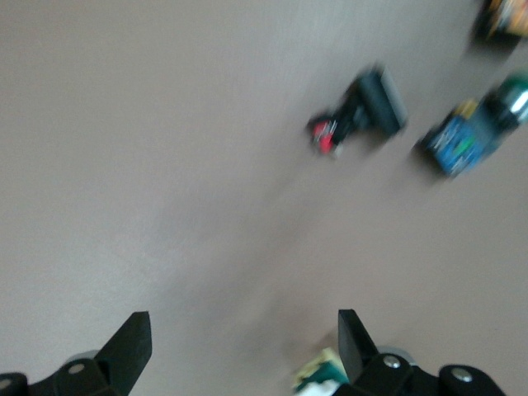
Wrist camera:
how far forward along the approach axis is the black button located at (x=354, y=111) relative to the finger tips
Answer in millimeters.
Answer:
Around 79 mm.
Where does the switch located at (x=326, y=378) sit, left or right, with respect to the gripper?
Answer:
Right.
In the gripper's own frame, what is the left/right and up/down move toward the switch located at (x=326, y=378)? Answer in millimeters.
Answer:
Right: 64 mm / down: 107 mm.
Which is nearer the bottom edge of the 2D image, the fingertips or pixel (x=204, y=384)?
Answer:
Pixel (x=204, y=384).
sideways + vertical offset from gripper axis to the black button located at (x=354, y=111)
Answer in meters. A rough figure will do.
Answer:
Right: 0.08 m / up: 0.11 m.
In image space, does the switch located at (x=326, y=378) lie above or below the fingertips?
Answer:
Below.
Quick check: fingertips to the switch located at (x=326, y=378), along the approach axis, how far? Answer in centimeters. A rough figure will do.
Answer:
Around 10 cm.
